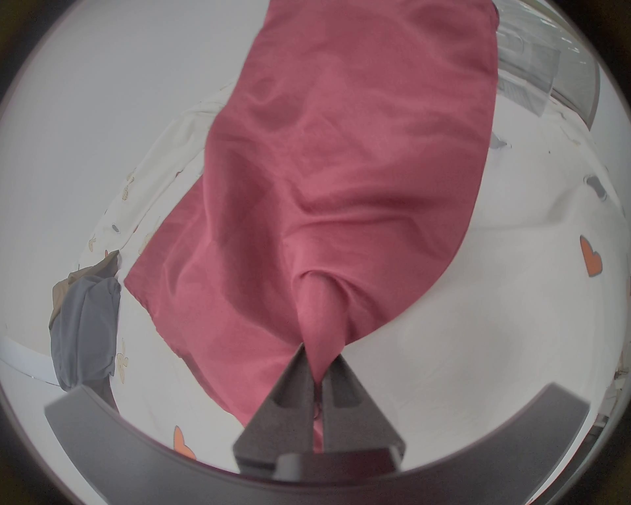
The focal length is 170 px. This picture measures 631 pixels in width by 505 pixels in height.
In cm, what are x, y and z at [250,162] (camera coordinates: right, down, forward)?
(-6.6, -9.3, 15.5)

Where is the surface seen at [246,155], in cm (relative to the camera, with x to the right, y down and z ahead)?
(-7.2, -10.3, 15.6)

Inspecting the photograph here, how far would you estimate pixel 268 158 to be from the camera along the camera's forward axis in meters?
0.152

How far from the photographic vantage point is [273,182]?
0.496 feet

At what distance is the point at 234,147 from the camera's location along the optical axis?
160mm

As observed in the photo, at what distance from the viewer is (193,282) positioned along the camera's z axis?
14.1cm

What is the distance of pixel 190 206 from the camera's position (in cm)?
18.1

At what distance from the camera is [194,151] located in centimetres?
32.2

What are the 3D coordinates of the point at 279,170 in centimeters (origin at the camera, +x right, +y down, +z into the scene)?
(-3.4, -7.8, 14.9)

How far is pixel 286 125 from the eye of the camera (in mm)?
147

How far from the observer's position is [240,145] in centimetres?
16.0

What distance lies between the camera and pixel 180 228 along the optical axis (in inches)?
6.83

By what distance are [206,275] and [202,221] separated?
66mm
